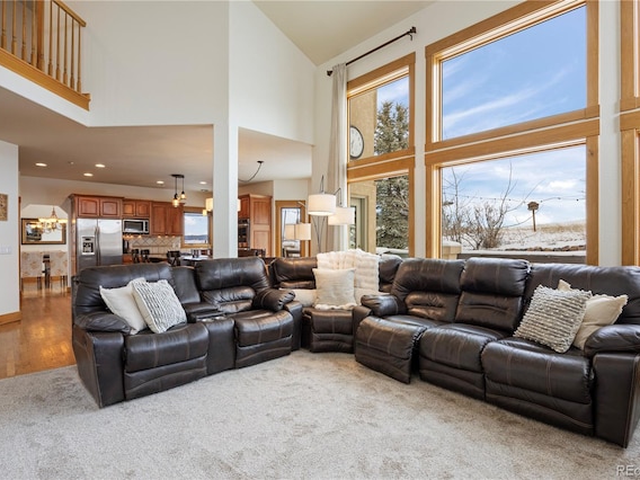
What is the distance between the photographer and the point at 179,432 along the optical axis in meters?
2.21

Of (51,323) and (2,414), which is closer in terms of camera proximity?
(2,414)

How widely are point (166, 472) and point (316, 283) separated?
2610 millimetres

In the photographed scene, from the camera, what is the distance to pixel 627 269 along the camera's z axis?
2.50m

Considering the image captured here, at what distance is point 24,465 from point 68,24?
5305mm

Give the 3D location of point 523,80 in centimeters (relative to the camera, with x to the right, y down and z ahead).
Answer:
(216, -169, 365)

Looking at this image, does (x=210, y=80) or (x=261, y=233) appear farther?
(x=261, y=233)

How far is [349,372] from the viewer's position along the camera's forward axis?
316 centimetres

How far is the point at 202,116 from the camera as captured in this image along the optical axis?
185 inches

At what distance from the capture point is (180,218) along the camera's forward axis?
34.0 feet

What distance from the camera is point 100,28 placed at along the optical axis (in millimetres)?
4752

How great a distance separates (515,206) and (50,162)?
8065 mm

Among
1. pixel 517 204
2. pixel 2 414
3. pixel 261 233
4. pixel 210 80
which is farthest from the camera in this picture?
pixel 261 233

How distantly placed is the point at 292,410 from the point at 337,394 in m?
0.41

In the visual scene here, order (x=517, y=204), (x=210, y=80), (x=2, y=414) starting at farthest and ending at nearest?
1. (x=210, y=80)
2. (x=517, y=204)
3. (x=2, y=414)

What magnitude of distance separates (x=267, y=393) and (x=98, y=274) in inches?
71.1

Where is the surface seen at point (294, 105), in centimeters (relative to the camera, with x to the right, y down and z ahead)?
(-40, -215, 560)

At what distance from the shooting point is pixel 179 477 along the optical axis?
1780 mm

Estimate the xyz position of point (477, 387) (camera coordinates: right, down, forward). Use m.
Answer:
(1.15, 1.07, 2.52)

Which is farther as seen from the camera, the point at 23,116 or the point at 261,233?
the point at 261,233

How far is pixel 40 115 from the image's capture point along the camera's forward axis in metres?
4.24

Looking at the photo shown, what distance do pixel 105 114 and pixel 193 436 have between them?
4.40 m

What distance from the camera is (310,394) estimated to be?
270 centimetres
